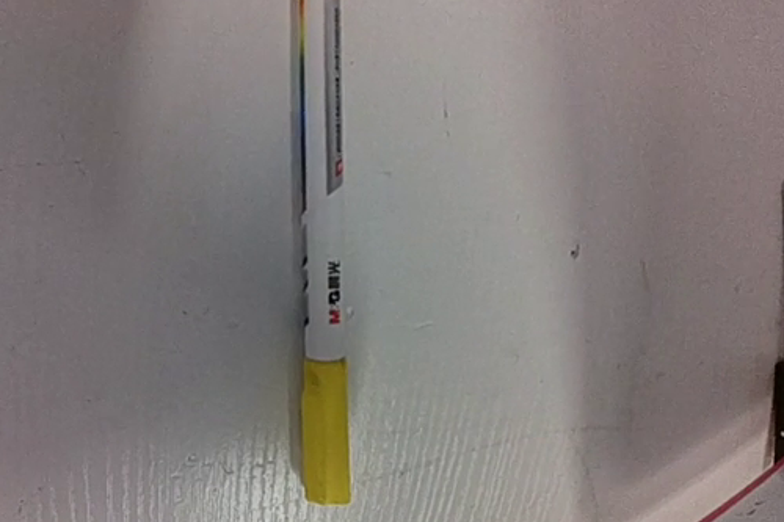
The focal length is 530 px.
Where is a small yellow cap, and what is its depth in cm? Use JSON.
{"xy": [325, 389], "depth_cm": 13.4}
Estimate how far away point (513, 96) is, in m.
0.153
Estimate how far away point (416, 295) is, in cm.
14.9
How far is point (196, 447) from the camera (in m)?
0.134
